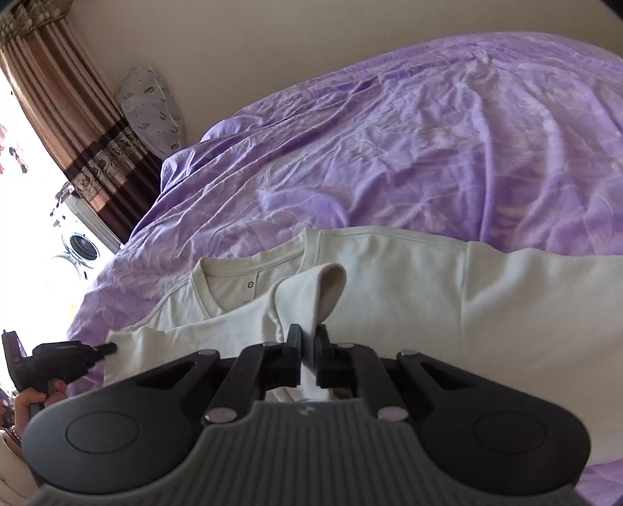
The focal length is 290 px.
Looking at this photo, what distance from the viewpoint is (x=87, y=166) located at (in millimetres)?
1200

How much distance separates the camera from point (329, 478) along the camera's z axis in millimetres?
39

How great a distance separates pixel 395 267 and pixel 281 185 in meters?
0.270

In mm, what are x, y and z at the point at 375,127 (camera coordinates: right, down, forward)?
(122, -242, 479)

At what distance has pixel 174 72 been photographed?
144.8 cm

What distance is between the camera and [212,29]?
4.082 ft

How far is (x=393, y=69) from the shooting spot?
65.5 cm

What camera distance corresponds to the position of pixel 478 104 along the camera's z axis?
15.01 inches

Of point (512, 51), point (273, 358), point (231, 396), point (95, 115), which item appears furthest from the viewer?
point (95, 115)

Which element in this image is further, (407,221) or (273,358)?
(407,221)

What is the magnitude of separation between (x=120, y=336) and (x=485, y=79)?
823 millimetres

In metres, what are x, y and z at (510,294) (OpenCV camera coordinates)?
(0.170, 0.028, 0.201)

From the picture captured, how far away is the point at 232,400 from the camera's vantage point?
0.062m

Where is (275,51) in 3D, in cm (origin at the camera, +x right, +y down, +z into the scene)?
(-18.5, -119.9, 135.3)

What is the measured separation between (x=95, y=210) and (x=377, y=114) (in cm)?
154.7

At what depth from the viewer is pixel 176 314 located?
0.386 meters

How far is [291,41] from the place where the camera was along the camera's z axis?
50.99 inches

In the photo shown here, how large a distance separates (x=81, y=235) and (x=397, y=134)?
87.82 inches

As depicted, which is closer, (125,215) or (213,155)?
(213,155)

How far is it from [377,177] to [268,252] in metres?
0.173

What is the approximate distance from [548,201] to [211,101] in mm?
1902

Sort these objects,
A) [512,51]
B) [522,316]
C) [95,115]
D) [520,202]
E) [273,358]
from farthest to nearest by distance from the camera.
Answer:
[95,115]
[512,51]
[520,202]
[522,316]
[273,358]

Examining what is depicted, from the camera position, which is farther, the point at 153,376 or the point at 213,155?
the point at 213,155
